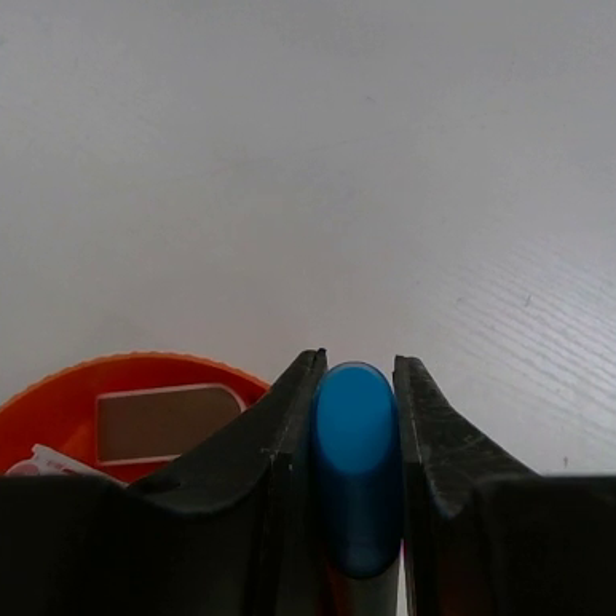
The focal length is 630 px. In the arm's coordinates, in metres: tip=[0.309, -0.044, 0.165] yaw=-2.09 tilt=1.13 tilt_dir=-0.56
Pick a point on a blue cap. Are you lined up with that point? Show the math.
Blue cap: pixel (358, 462)
Where the gripper would land, going straight down: (351, 410)
Gap right in the image ≈ -0.002 m
Gap up in the image ≈ -0.022 m
Image right, in the arm's axes = (cos(yaw), sin(yaw)) = (cos(-2.09), sin(-2.09)) = (-0.496, -0.868)
Image up, in the arm's axes = (-sin(yaw), cos(yaw)) = (0.868, -0.496)
Move = gap right * image right + gap up * image up = -0.002 * (-0.496, -0.868) + (-0.022) * (0.868, -0.496) = (-0.018, 0.013) m
Target = tip + move = (0.309, -0.044) + (-0.018, 0.013) = (0.291, -0.031) m
Length of the move = sqrt((-0.018)^2 + 0.013^2) = 0.022 m
Lined up (within 0.02 m)? 0.022 >= 0.02, so no
